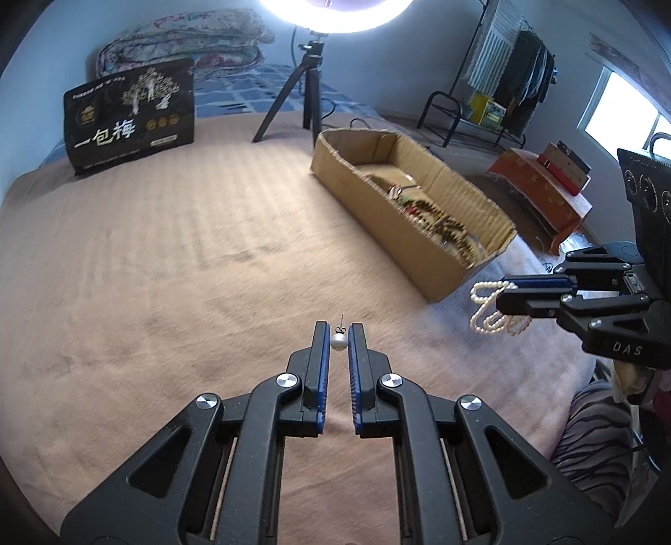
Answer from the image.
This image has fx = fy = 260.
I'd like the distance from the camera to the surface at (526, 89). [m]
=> 1.33 m
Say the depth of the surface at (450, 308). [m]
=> 0.26 m
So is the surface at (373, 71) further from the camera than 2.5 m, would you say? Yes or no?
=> No
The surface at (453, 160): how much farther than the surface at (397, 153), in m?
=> 1.12 m
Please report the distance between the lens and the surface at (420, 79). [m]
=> 1.67 m
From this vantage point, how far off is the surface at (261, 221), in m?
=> 0.27 m
